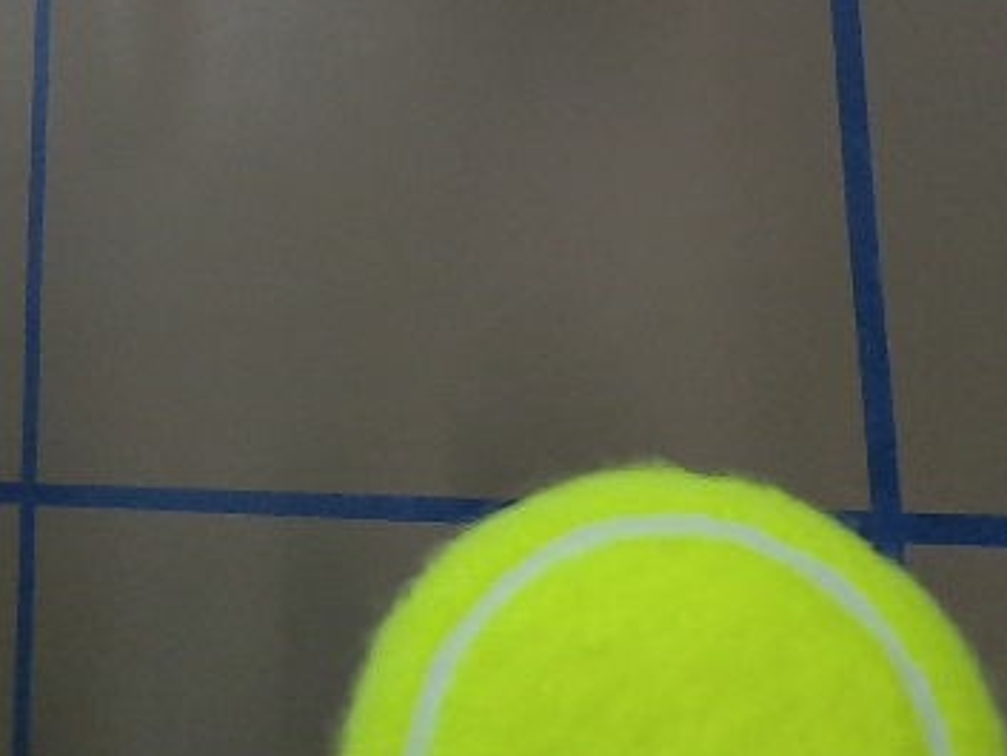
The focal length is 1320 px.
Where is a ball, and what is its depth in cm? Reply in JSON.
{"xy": [651, 671], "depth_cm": 12.9}
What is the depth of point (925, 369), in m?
0.448
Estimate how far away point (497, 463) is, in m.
0.523
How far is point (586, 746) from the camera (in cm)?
12.6
